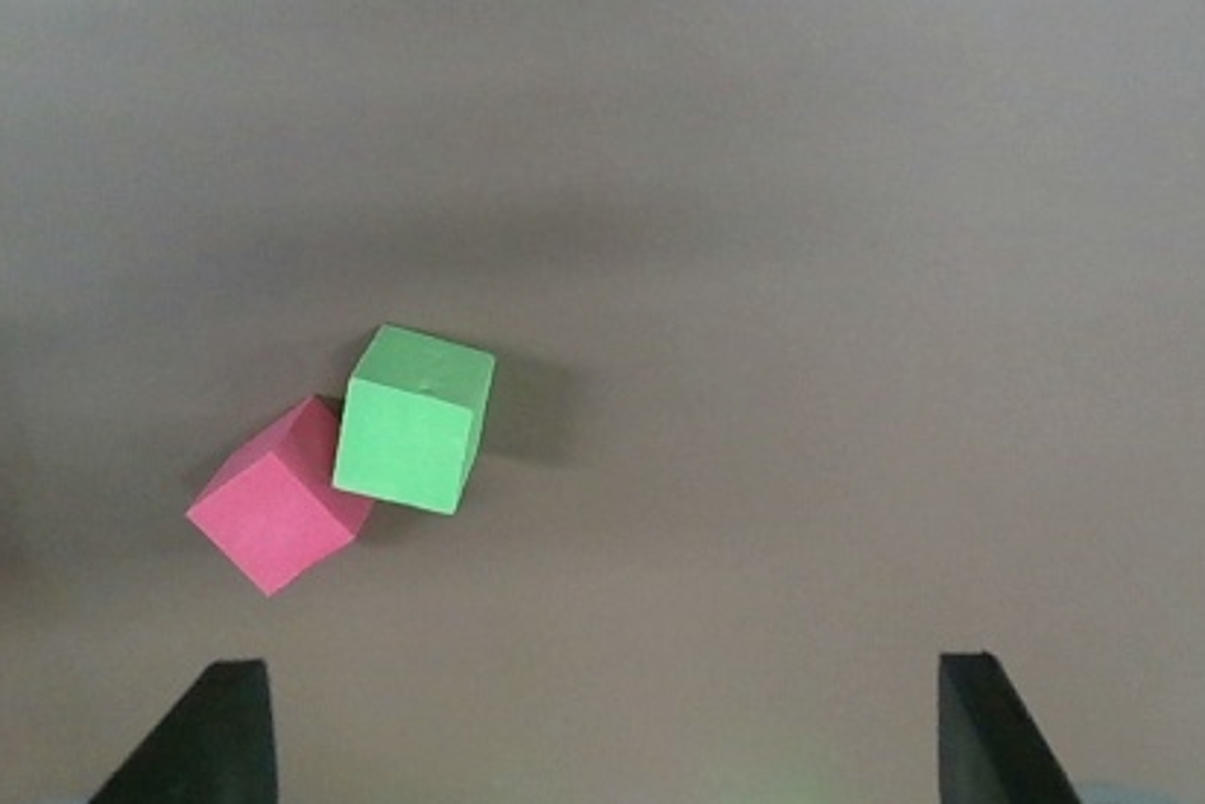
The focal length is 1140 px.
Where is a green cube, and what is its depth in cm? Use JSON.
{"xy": [419, 387], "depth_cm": 52.5}
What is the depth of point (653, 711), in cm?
64.6
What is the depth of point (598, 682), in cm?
64.1
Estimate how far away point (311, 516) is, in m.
0.540
